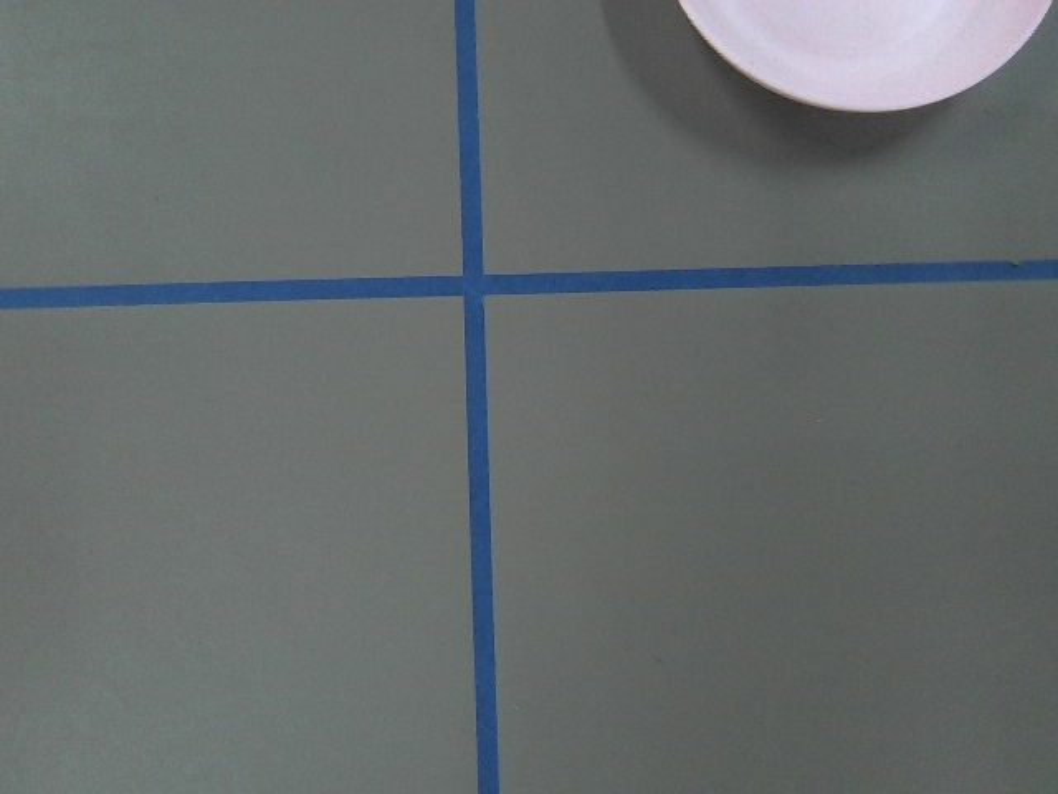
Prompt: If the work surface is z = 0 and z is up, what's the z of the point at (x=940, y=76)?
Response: Relative to the work surface, the height of the point at (x=940, y=76) is 0.024 meters.

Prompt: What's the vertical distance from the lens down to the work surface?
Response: The camera is 0.376 meters above the work surface.

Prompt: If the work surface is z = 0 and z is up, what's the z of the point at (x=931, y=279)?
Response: Measured up from the work surface, the point at (x=931, y=279) is at 0.000 meters.

